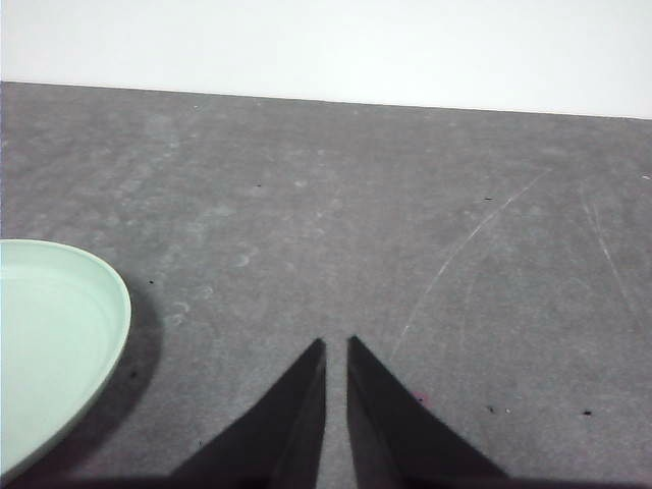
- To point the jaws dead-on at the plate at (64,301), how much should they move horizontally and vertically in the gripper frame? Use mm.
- Left: 171 mm, then down: 67 mm.
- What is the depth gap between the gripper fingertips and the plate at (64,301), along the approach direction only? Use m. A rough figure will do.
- 0.15 m.
